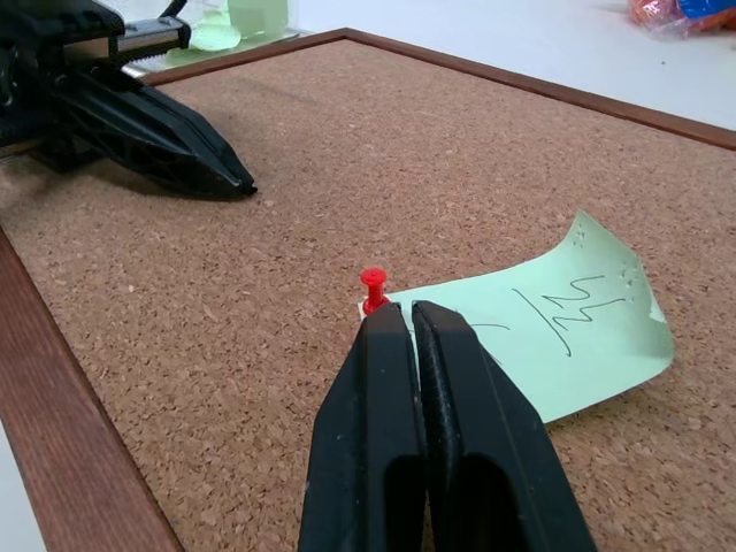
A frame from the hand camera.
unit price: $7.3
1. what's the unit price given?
$7.3 per unit
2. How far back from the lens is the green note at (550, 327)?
Roughly 11.9 cm from the viewpoint.
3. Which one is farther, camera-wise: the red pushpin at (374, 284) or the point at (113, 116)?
The point at (113, 116) lies farther out.
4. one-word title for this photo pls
Pinned
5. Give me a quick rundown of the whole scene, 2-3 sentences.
A pale green note with black pen scribbles lies on a wood-framed cork board, with a red pushpin at its left corner. Black gripper fingers reach in from the bottom, right by the pin, and another black gripper is at the upper left. Behind the board is a white surface with some red and blue plastic-looking items at the top right.
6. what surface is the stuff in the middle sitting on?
It's on a brown cork board with a dark reddish-brown wooden frame.
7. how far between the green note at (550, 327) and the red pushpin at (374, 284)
Around 4.8 cm.
